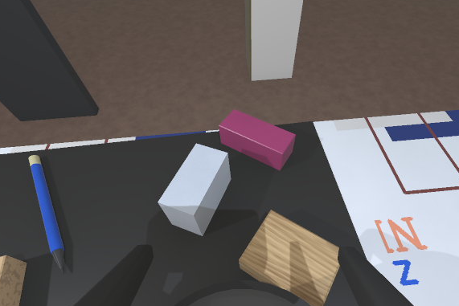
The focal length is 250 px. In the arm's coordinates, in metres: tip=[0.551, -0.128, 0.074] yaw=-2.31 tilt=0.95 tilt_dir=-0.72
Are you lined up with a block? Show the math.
Block: pixel (292, 259)
Where the gripper would land if it went straight down: (248, 295)
Offset right in the picture ≈ 0.030 m
Offset up in the picture ≈ 0.018 m
Picture right, in the arm's axes = (cos(yaw), sin(yaw)) = (cos(-2.31), sin(-2.31)) = (-0.674, -0.739)
Picture up, in the arm's axes = (-sin(yaw), cos(yaw)) = (0.739, -0.674)
Move = offset right · picture right + offset up · picture up = 0.030 · (-0.674, -0.739) + 0.018 · (0.739, -0.674) = (-0.007, -0.034) m
Goal = tip + move = (0.551, -0.128) + (-0.007, -0.034) = (0.544, -0.162) m
Distance to move = √((-0.007)² + (-0.034)²) = 0.035 m
Lined up (within 0.02 m)? 0.035 ≥ 0.02, so no
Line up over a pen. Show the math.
Pen: pixel (47, 211)
Where the gripper would land if it went straight down: (248, 295)
Offset right in the picture ≈ -0.168 m
Offset up in the picture ≈ 0.061 m
Picture right, in the arm's axes = (cos(yaw), sin(yaw)) = (cos(-2.31), sin(-2.31)) = (-0.674, -0.739)
Picture up, in the arm's axes = (-sin(yaw), cos(yaw)) = (0.739, -0.674)
Move = offset right · picture right + offset up · picture up = -0.168 · (-0.674, -0.739) + 0.061 · (0.739, -0.674) = (0.158, 0.083) m
Goal = tip + move = (0.551, -0.128) + (0.158, 0.083) = (0.709, -0.045) m
Distance to move = √(0.158² + 0.083²) = 0.178 m
Lined up before moving (within 0.02 m)? 0.178 ≥ 0.02, so no
